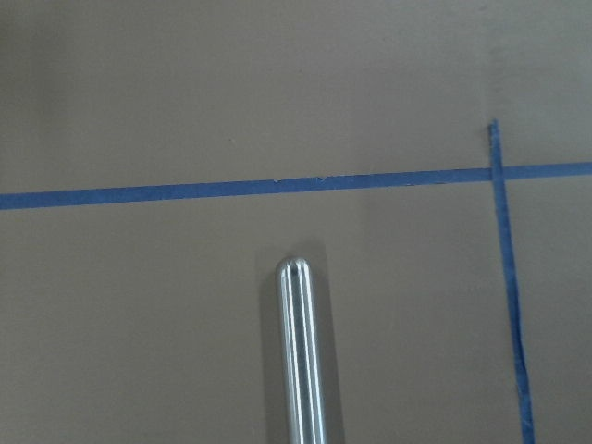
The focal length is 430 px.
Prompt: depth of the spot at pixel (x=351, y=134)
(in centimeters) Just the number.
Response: 30.7

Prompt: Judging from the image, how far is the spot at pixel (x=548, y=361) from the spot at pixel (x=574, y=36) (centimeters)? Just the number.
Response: 25.5

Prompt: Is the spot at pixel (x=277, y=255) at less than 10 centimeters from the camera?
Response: Nope.

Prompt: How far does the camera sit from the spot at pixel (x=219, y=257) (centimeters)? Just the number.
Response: 28.7

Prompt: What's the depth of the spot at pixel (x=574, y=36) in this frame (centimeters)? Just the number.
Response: 34.2

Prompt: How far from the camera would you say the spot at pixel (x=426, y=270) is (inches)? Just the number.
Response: 12.1

